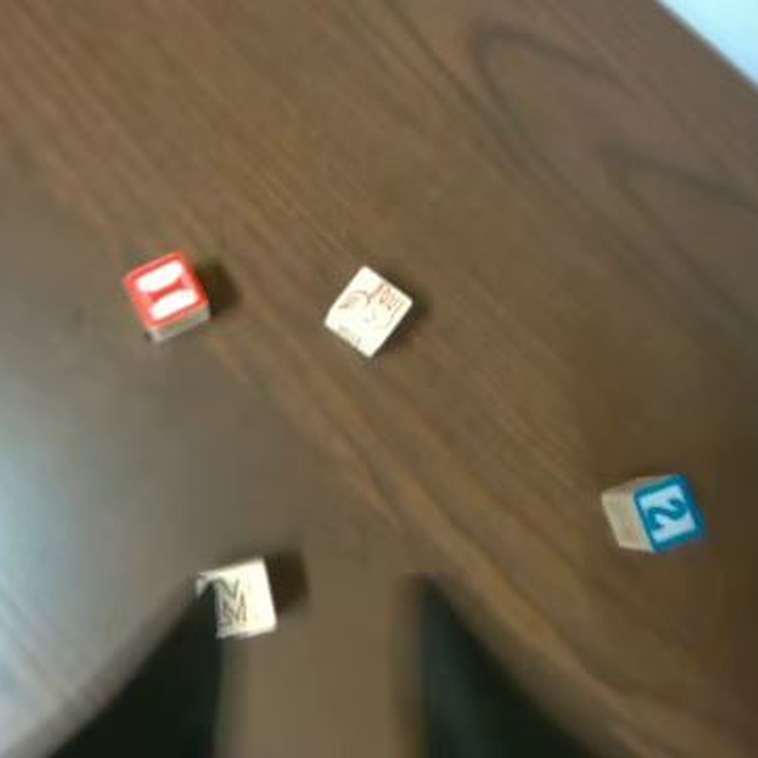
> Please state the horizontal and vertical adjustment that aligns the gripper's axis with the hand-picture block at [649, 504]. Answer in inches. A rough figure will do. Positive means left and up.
[-6, -5]
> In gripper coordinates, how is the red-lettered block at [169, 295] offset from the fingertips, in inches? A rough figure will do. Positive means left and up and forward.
[3, -1, 9]
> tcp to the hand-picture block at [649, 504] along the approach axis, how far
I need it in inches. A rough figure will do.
8
